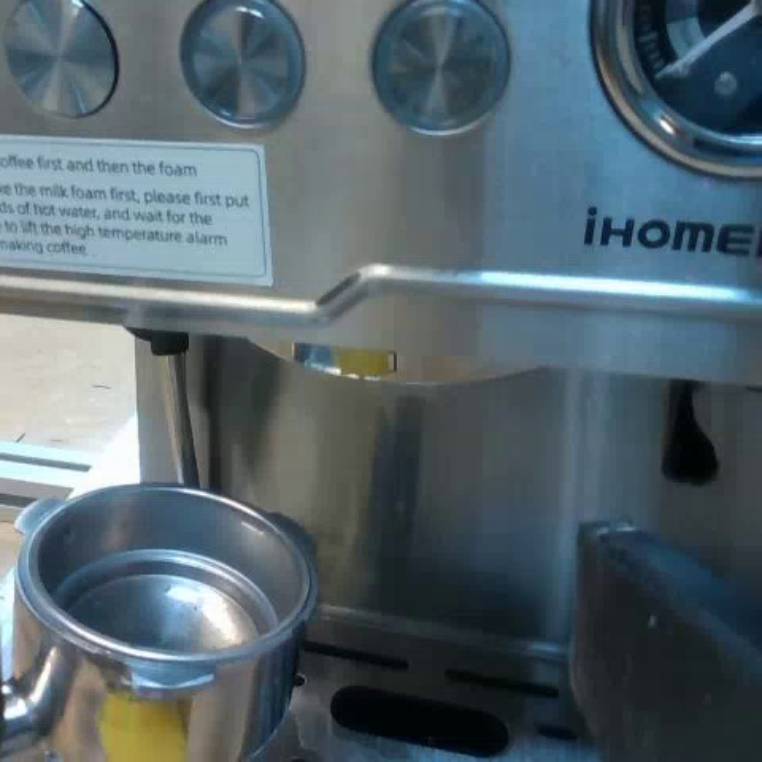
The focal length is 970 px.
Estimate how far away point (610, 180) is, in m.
0.145
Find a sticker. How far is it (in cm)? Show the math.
Pixel: (80, 203)
Opposite edges: (78, 274), (83, 139)
Span in pixels = √((83 - 78)² + (274 - 139)²) = 135 px
Real span ≈ 2.5 cm
Depth = focal length × real span / span in pixels = 970 × 2.5 / 135 = 18.0 cm
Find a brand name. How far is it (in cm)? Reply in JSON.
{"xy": [675, 235], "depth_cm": 14.6}
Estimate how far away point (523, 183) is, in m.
0.148
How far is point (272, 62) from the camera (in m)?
0.149
